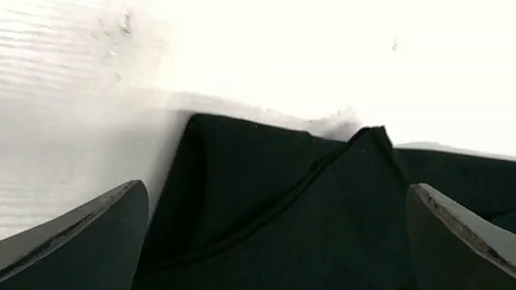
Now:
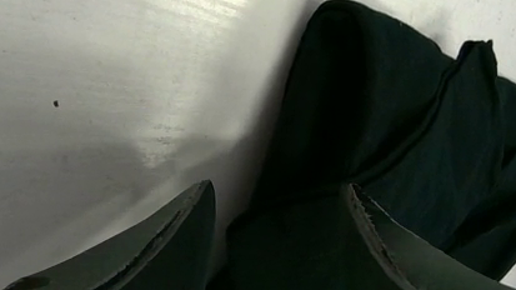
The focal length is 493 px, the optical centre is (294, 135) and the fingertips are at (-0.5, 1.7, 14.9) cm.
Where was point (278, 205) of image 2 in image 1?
[142, 273]
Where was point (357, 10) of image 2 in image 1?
[206, 122]
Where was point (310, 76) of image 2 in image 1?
[179, 172]
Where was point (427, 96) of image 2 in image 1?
[294, 181]
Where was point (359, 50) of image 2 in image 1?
[205, 152]
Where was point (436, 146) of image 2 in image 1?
[311, 221]
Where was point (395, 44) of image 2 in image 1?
[243, 144]
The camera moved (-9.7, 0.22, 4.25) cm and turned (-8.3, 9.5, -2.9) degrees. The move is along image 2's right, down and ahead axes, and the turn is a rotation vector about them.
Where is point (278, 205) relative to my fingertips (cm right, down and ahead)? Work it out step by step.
Same point in image 1: (142, 273)
Lens distortion: small
Without the rotation = (142, 273) rotated by (8.3, -9.5, 2.9) degrees = (47, 195)
Disparity in x = 47 - 278 = -231 px
Pixels from centre = 47 - 294 = -247 px
Depth = (focal length · move right - pixels from centre · move ahead) / disparity = (493 · (-9.7) - (-247) · 4.25) / (-231) = (-4782.1 - (-1049.75)) / (-231) = -3732.35 / (-231) = 16.2 cm
Right of the camera = (x - centre x) · depth / focal length = (278 - 294) · 16.2 / 493 = -0.5 cm
Down from the camera = (y - centre y) · depth / focal length = (205 - 135) · 16.2 / 493 = 2.3 cm
From the fingertips = (right, down, depth) - fingertips = (-0.5, 2.3, 16.2) - (-0.5, 1.7, 14.9) = (0.0, 0.6, 1.3) cm
Between the fingers? maybe
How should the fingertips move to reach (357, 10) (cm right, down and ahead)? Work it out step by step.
Same point in image 1: (206, 122)
Lens distortion: small
Without the rotation = (206, 122) rotated by (8.3, -9.5, 2.9) degrees = (119, 40)
Disparity in x = 119 - 357 = -238 px
Pixels from centre = 119 - 294 = -175 px
Depth = (focal length · move right - pixels from centre · move ahead) / disparity = (493 · (-9.7) - (-175) · 4.25) / (-238) = (-4782.1 - (-743.75)) / (-238) = -4038.35 / (-238) = 17.0 cm
Right of the camera = (x - centre x) · depth / focal length = (357 - 294) · 17.0 / 493 = 2.2 cm
Down from the camera = (y - centre y) · depth / focal length = (10 - 135) · 17.0 / 493 = -4.3 cm
From the fingertips = (right, down, depth) - fingertips = (2.2, -4.3, 17.0) - (-0.5, 1.7, 14.9) = (2.7, -6.0, 2.1) cm
Between the fingers? no
